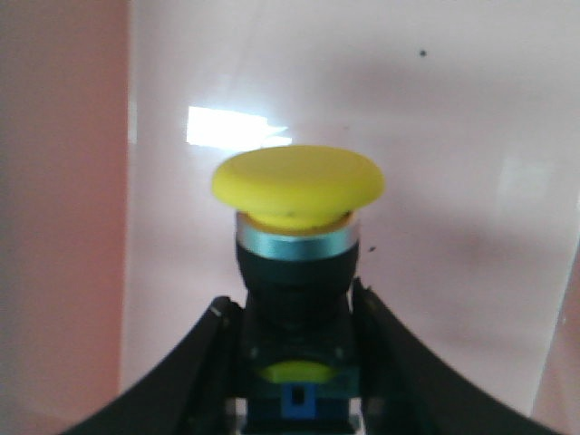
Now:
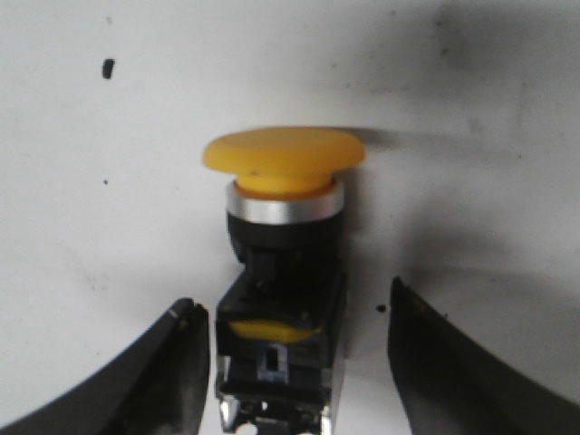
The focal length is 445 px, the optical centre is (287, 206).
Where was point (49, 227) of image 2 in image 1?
out of view
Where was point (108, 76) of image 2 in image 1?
out of view
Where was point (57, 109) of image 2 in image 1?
out of view
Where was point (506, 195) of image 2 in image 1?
out of view
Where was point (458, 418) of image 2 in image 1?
on the gripper
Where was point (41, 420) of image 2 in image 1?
on the gripper
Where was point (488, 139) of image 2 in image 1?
out of view
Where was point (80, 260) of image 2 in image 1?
out of view
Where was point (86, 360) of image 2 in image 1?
out of view
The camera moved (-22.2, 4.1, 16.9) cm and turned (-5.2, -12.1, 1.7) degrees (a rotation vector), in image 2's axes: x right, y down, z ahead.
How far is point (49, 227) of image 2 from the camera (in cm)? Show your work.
Same point in image 1: out of view, so can't triangulate
Estimated depth ~ 15.2 cm
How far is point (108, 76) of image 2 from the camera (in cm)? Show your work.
Same point in image 1: out of view, so can't triangulate
Estimated depth ~ 13.1 cm
